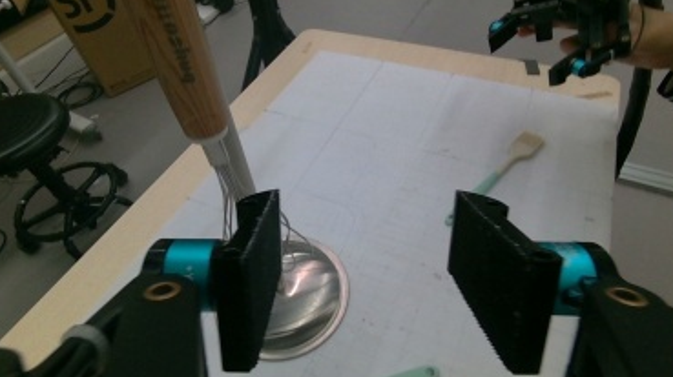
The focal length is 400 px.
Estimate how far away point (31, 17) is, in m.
2.117
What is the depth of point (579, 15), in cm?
40.4
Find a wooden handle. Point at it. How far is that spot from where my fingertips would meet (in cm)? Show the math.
Where the fingertips would meet: at (362, 228), depth ≈ 11.4 cm
Wooden handle: at (159, 2), depth ≈ 13.6 cm
Forward = object depth - fingertip depth = 13.6 - 11.4 = 2.2 cm
Right of the fingertips ≈ -6.8 cm
Down from the fingertips ≈ -7.6 cm
Straight-line distance = sqrt(forward^2 + right^2 + down^2) = sqrt(2.2^2 + (-6.8)^2 + (-7.6)^2) = 10.4 cm
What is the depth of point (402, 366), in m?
0.376
